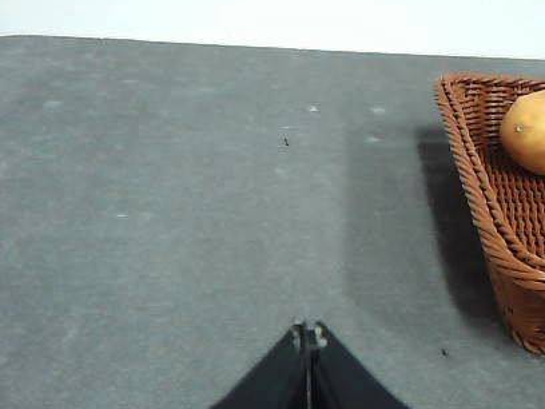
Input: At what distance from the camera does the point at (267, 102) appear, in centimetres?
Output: 59.1 centimetres.
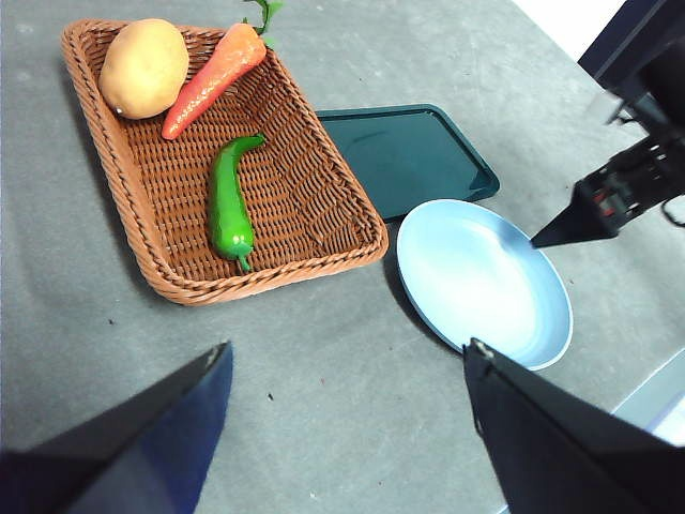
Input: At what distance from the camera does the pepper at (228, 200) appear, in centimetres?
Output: 38.9 centimetres.
